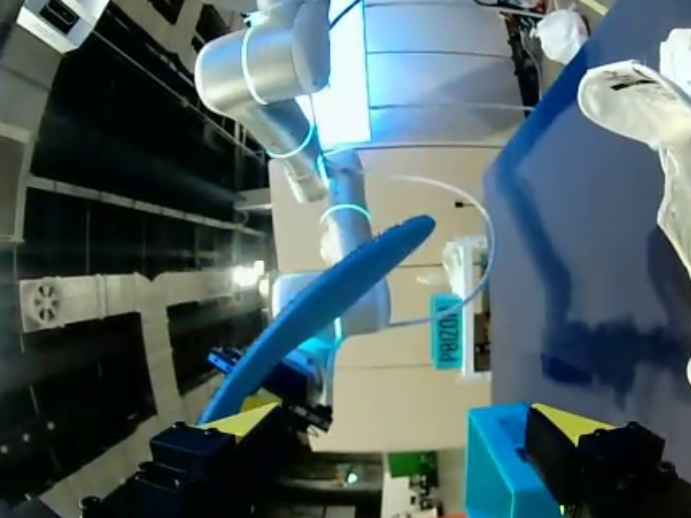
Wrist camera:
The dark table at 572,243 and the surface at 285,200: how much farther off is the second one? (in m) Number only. 1.83
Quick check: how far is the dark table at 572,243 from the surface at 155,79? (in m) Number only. 5.60
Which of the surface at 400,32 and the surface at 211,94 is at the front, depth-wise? surface at 211,94
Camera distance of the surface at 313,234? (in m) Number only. 2.32
